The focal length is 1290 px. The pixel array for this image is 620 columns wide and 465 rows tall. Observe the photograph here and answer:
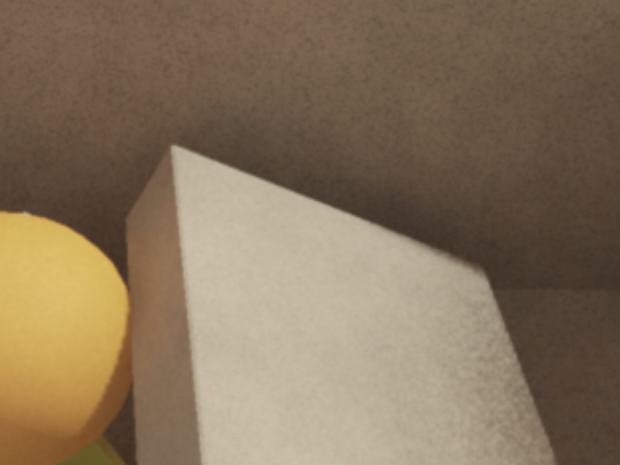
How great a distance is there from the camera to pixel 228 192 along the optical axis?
39.2 cm

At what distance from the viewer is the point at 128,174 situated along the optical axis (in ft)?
1.442

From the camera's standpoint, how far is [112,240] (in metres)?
0.466

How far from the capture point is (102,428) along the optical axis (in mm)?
369

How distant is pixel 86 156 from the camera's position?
0.433 m

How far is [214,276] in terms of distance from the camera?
354 mm

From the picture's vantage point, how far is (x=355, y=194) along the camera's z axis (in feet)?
1.470
